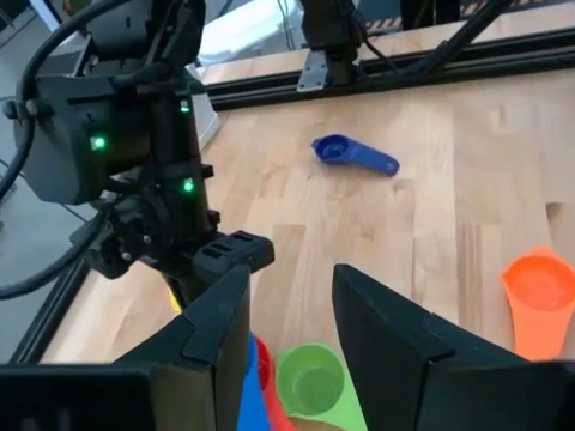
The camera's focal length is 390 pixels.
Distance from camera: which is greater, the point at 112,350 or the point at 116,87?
That would be the point at 112,350.
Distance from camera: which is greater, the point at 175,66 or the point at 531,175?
That would be the point at 531,175.
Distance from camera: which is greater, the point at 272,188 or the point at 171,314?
That would be the point at 272,188.
